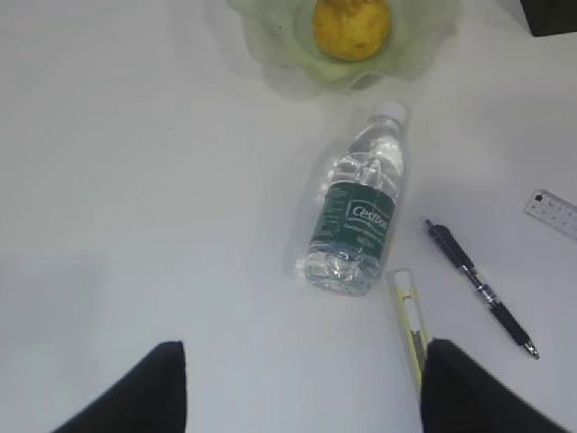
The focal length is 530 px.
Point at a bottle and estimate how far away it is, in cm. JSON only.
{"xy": [350, 241], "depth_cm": 42.0}
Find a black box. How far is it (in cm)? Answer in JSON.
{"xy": [549, 16], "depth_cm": 51.3}
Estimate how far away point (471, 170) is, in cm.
49.9
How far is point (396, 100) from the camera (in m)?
0.524
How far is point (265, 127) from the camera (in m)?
0.518
